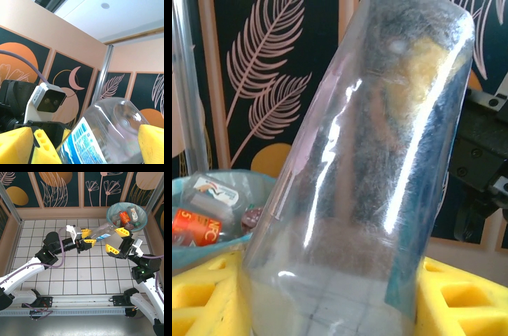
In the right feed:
How far off is the orange-labelled bottle at (194, 225) from the white-labelled bottle at (211, 191)? I need it in centimeters. Digits only.
6.6
Check which of the white-labelled bottle at (211, 191) and the spot at pixel (353, 270) is farther from the camera.
white-labelled bottle at (211, 191)
How far off is the spot at pixel (180, 184) from whoever took this picture? I need it in centimeters. Digits only.
49.4
farther from camera: the spot at pixel (204, 308) than the orange-labelled bottle at (194, 225)?
No
